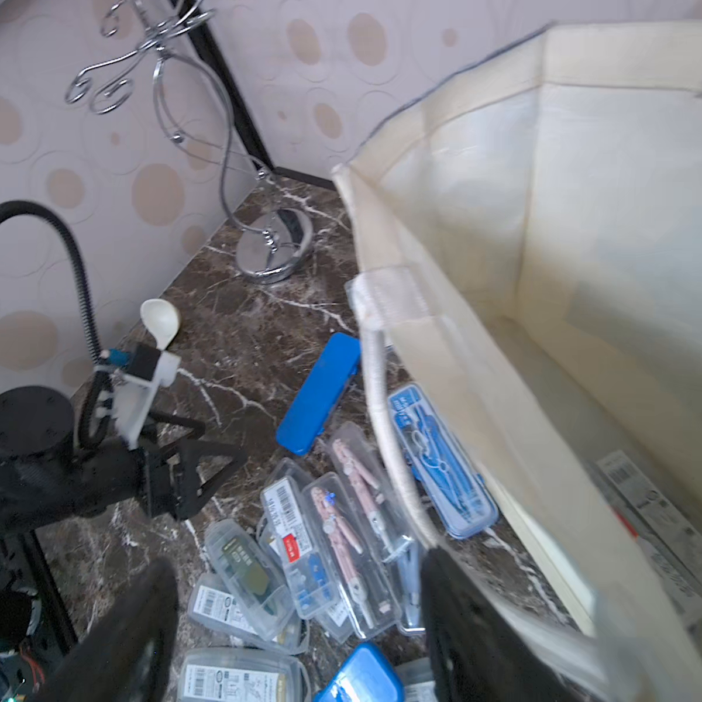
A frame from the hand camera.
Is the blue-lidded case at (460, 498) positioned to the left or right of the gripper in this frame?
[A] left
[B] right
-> [B] right
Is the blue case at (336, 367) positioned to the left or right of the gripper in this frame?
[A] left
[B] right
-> [B] right
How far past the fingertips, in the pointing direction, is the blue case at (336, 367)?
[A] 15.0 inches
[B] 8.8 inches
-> [A] 15.0 inches
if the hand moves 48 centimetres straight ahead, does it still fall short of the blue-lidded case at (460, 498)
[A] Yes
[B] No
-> [B] No
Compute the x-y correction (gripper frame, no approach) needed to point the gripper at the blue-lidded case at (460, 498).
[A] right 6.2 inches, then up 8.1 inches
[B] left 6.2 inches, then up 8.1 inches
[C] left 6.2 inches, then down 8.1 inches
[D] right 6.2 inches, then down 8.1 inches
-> [D] right 6.2 inches, then down 8.1 inches
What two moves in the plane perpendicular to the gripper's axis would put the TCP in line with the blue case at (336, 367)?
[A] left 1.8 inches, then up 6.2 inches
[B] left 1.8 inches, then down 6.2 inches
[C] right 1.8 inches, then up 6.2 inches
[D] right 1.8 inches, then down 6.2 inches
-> [D] right 1.8 inches, then down 6.2 inches
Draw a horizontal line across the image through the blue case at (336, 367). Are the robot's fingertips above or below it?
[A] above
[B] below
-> [B] below
